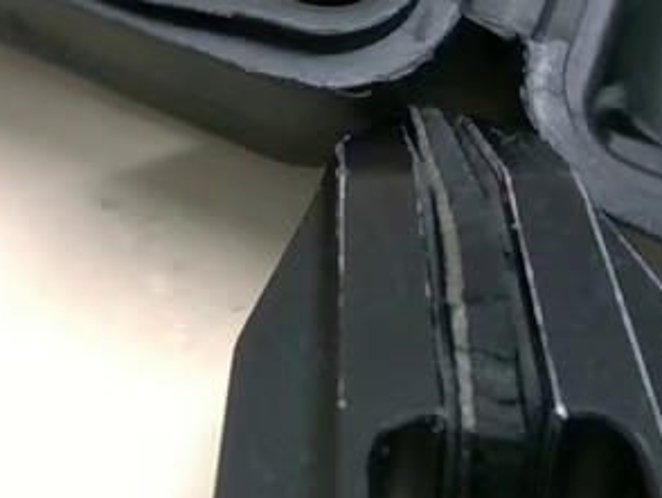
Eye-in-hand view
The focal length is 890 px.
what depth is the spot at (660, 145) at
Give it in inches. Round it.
4 inches
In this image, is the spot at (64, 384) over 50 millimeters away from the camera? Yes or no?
yes
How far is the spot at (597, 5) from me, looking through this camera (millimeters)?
91 millimeters
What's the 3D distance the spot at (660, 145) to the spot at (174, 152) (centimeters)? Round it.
6 centimeters
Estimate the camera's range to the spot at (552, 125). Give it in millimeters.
86 millimeters
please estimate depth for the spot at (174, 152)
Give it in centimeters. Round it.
12 centimeters
